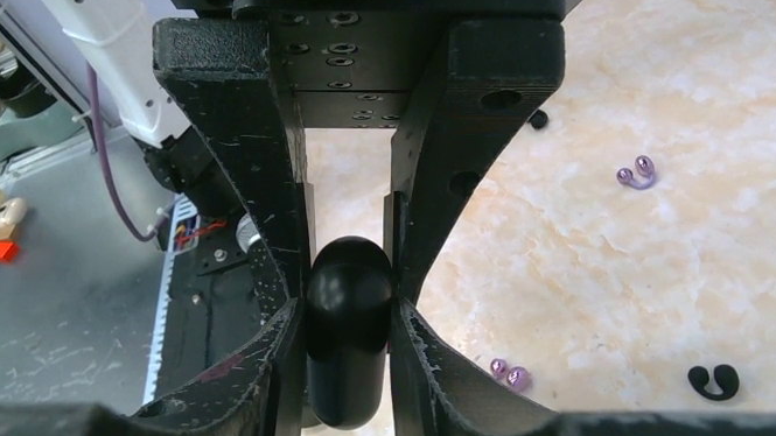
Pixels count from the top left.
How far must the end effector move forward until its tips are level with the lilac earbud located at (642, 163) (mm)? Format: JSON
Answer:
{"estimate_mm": 251}
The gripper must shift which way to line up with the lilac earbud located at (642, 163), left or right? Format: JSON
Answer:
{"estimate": "right"}
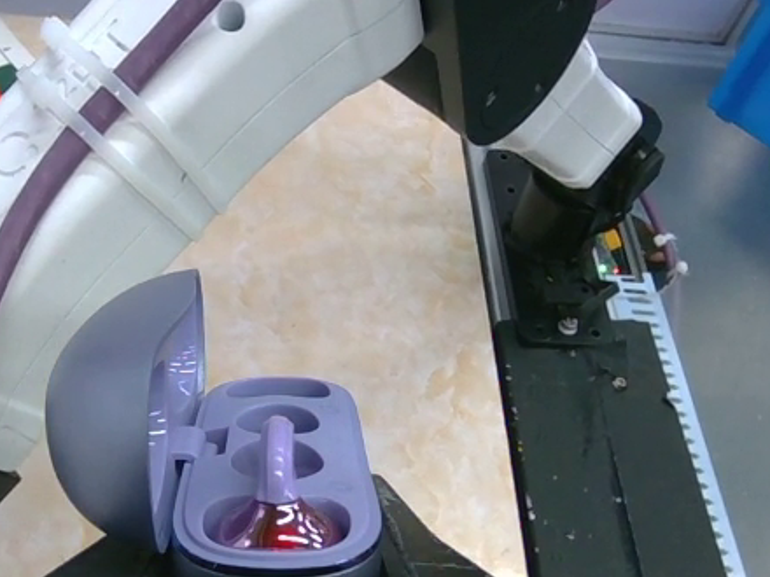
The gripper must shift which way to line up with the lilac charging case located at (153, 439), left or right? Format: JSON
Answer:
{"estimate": "left"}
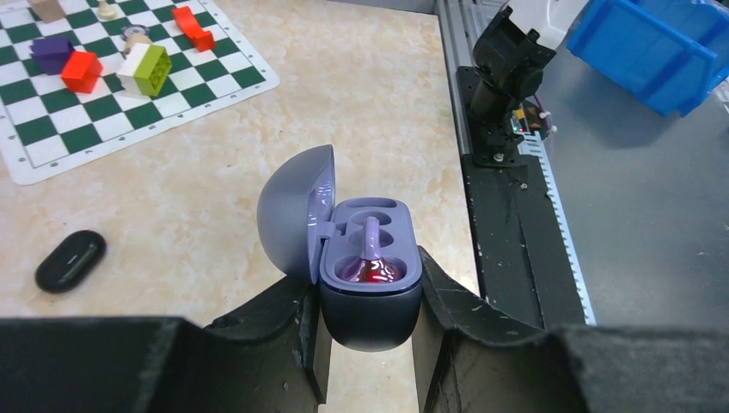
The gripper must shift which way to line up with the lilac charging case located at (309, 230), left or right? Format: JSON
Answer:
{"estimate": "left"}
